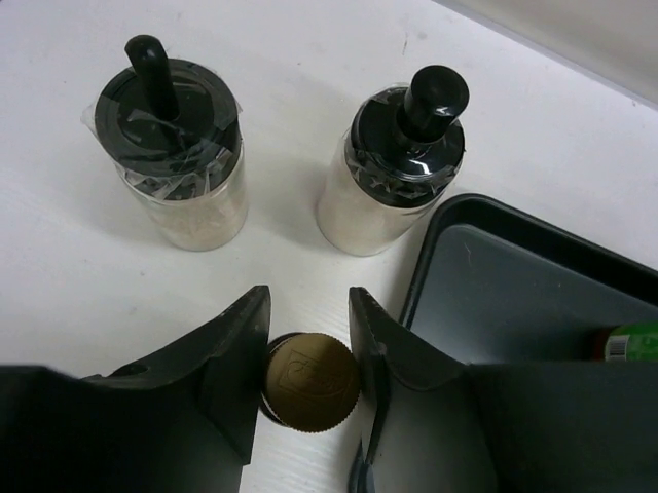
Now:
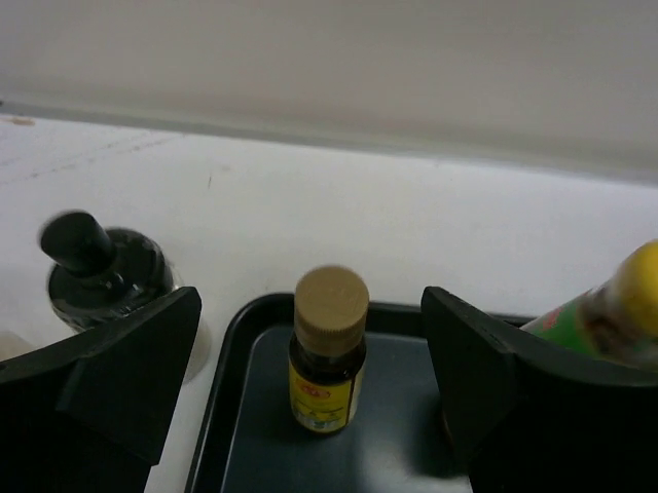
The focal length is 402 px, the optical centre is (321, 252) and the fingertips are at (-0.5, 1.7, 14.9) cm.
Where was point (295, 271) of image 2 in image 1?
[485, 178]
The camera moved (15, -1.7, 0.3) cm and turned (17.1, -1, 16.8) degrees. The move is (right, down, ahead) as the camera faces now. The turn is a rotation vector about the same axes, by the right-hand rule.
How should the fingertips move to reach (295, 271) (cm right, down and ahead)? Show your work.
Same point in image 1: (485, 178)
Lens distortion: small
Corrected for the turn = (485, 178) rotated by (-17.1, 1, -16.8) degrees = (478, 253)
Disparity in x = 478 - 295 = 183 px
Pixels from centre = 478 - 321 = 157 px
Depth = (focal length · move right - pixels from centre · move ahead) / disparity = (402 · 15 - 157 · 0.3) / 183 = (6030 - 47.1) / 183 = 5982.9 / 183 = 32.7 cm
Right of the camera = (x - centre x) · depth / focal length = (295 - 321) · 32.7 / 402 = -2.1 cm
Down from the camera = (y - centre y) · depth / focal length = (271 - 252) · 32.7 / 402 = 1.5 cm
From the fingertips = (right, down, depth) - fingertips = (-2.1, 1.5, 32.7) - (-0.5, 1.7, 14.9) = (-1.6, -0.2, 17.8) cm
Between the fingers? no
